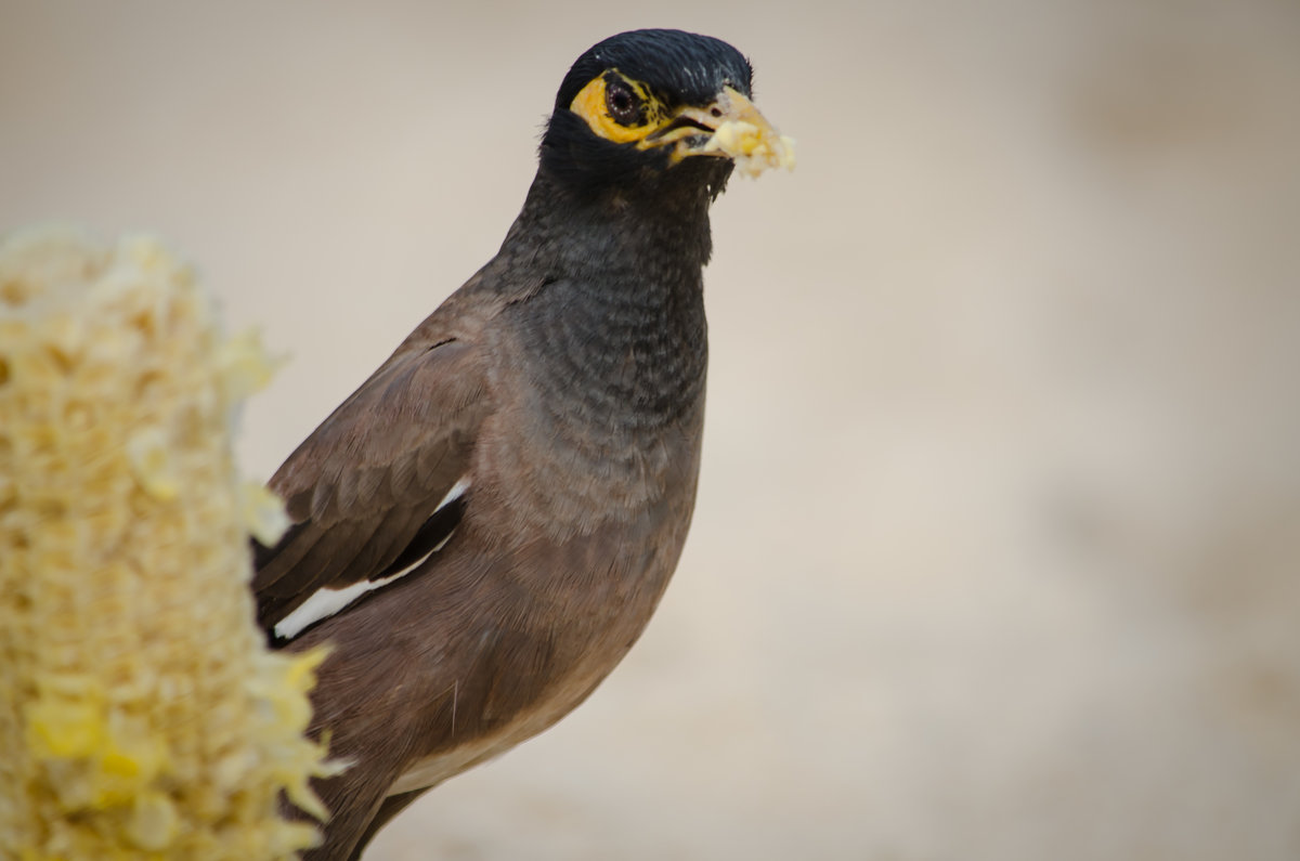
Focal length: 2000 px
<question>What is the real-world size of the crumbly yellow food at 753,147 at its longest?</question>
<answer>It's about 1.7 cm long.</answer>
<question>The crumbly yellow food at 753,147 — depth?</question>
<answer>It's about 40.7 cm away.</answer>
